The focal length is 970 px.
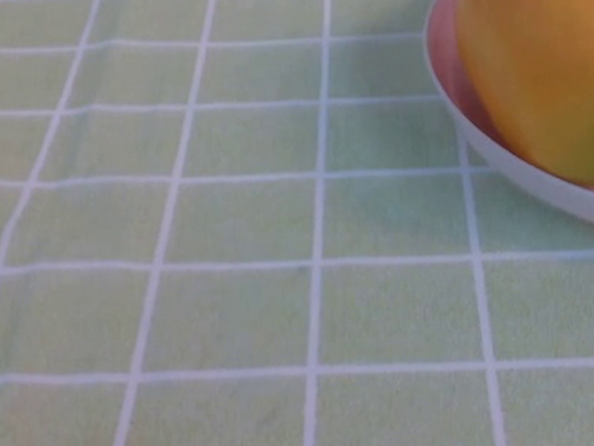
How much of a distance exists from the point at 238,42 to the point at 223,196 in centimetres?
8.9

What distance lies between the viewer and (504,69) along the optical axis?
0.283m

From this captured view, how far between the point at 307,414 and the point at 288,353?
0.021 m

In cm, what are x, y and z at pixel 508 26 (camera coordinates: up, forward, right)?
(5.9, 28.4, 6.3)

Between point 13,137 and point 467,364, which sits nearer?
point 467,364

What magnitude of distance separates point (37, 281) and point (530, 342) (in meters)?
0.147

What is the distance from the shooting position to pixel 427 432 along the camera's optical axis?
247 millimetres

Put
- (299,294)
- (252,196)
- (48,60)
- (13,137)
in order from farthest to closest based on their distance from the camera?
(48,60), (13,137), (252,196), (299,294)

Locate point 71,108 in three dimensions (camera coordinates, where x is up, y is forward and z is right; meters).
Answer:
(0.042, 0.362, -0.082)

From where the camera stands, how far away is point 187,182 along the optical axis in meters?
0.326

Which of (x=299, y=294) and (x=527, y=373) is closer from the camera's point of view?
(x=527, y=373)

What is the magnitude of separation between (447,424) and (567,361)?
3.8 cm

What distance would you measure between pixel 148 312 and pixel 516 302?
0.106 meters

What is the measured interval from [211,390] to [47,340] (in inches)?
2.06

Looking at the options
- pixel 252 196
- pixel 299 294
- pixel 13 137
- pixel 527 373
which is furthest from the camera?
pixel 13 137

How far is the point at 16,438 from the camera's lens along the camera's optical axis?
26.1 cm

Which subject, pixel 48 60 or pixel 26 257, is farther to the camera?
pixel 48 60

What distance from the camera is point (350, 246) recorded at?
29.6 cm

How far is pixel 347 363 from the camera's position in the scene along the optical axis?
0.265m

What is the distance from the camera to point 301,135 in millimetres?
337

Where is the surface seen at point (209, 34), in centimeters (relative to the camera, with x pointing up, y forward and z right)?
(7.5, 38.8, -3.5)

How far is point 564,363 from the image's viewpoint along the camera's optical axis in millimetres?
257

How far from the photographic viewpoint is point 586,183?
27.7cm
